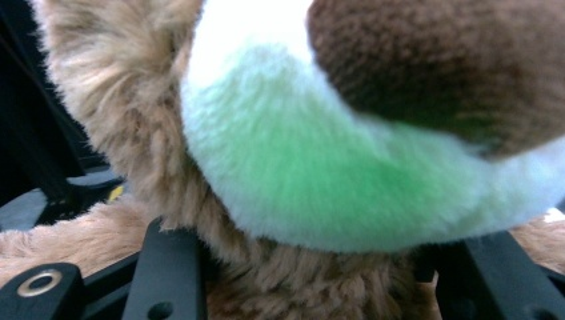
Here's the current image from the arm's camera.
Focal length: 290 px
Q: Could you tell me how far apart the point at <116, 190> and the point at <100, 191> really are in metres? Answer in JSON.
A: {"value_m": 0.08}
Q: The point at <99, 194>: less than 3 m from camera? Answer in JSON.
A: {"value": true}
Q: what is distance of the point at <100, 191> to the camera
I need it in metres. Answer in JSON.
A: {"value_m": 1.52}
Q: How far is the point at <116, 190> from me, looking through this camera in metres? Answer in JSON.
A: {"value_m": 1.57}
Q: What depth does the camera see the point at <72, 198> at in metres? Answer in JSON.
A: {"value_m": 1.40}
